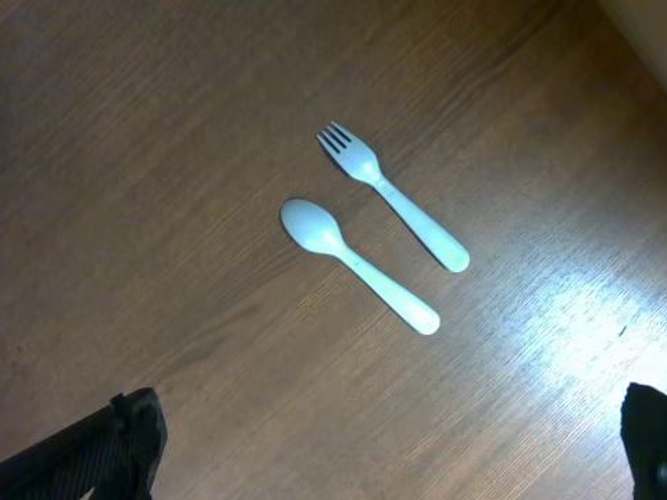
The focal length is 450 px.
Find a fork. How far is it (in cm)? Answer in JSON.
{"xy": [346, 147], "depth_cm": 35.2}
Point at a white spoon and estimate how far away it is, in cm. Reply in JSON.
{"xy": [309, 222], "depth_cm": 35.2}
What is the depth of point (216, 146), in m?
0.35
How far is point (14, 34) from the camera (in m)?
0.32
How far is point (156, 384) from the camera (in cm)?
35.9
